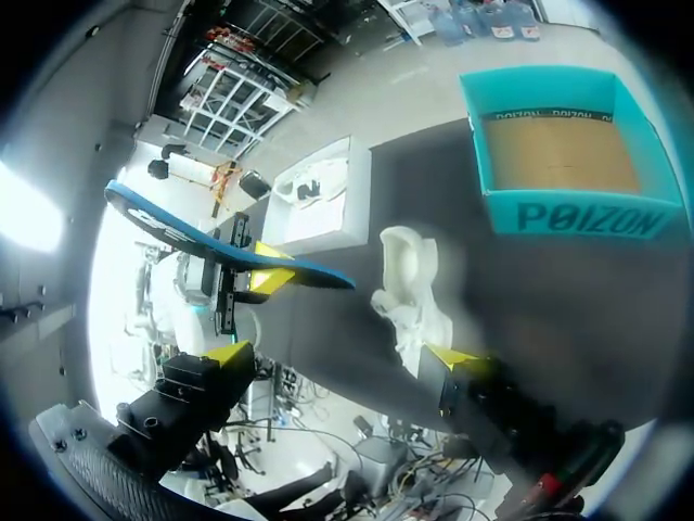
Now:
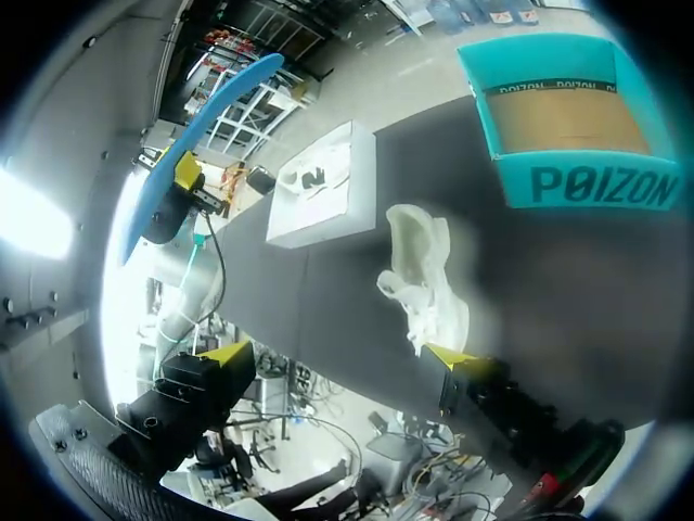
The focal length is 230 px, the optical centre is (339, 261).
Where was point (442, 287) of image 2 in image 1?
[429, 304]
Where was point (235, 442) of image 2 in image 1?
[221, 443]
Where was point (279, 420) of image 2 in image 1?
[264, 422]
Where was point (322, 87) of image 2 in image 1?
[318, 91]
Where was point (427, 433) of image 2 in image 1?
[412, 437]
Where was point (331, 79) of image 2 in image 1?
[327, 84]
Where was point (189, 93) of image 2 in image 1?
[185, 90]
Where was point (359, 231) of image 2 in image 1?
[351, 245]
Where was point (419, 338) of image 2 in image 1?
[407, 349]
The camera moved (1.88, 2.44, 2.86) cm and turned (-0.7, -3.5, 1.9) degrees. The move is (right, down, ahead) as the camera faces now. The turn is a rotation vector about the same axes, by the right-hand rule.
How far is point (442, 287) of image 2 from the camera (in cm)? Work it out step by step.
Same point in image 1: (429, 304)
Lens distortion: too large to triangulate
Depth by eye ≈ 31.9 cm
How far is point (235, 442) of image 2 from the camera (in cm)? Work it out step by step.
Same point in image 1: (221, 443)
Lens distortion: too large to triangulate
Depth by eye ≈ 183.6 cm
